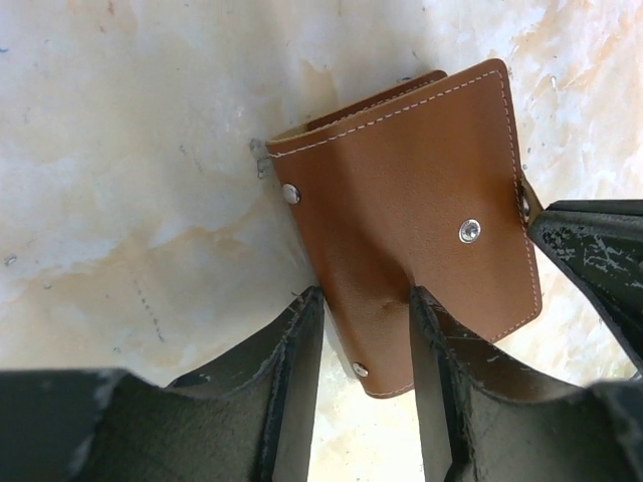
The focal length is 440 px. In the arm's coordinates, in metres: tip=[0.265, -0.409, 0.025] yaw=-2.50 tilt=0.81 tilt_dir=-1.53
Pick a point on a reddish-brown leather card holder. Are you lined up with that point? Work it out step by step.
Reddish-brown leather card holder: at (400, 176)
Where the gripper would land if lowered vertically: (364, 297)
Error right in the picture ≈ 0.006 m
Error up in the picture ≈ 0.042 m
Picture right, in the arm's axes = (cos(yaw), sin(yaw)) = (cos(-2.50), sin(-2.50)) = (-0.801, -0.598)
Picture up, in the arm's axes = (-sin(yaw), cos(yaw)) = (0.598, -0.801)
Move = error right × picture right + error up × picture up = 0.006 × (-0.801, -0.598) + 0.042 × (0.598, -0.801) = (0.020, -0.037) m
Target = tip + move = (0.265, -0.409) + (0.020, -0.037) = (0.285, -0.446) m
Length of the move = √(0.020² + (-0.037)²) = 0.042 m
Lined up (within 0.02 m)? 0.042 ≥ 0.02, so no
